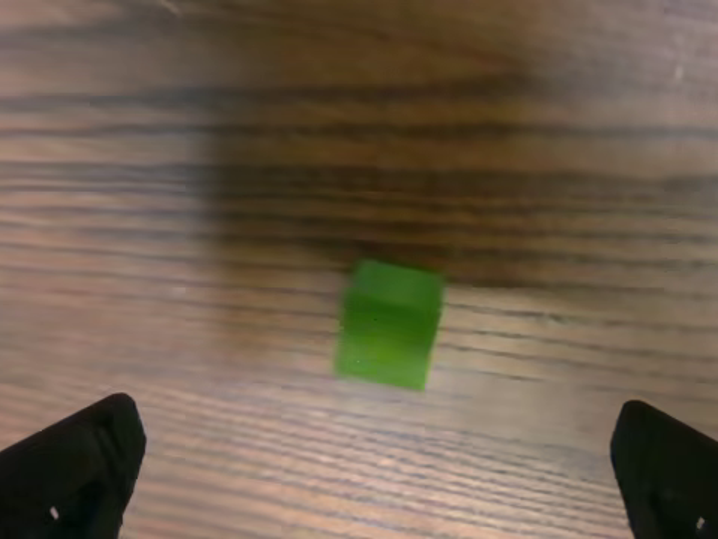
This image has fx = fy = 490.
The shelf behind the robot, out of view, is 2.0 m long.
Range to the small green cube near 391,325 in inches? Just the number. 5.0
How much distance separates the camera from pixel 403,145 in inches? Just the number. 5.4
What's the distance to pixel 23,294 from the camera position in inches? Just the number. 6.9
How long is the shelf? 2.0 m
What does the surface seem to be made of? It seems to be made of wood, or something with a wood-grain finish.
What is the depth value of pixel 654,381 in inches? Just the number. 5.9
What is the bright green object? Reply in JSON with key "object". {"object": "block"}
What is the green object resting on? A brown wood-grain surface
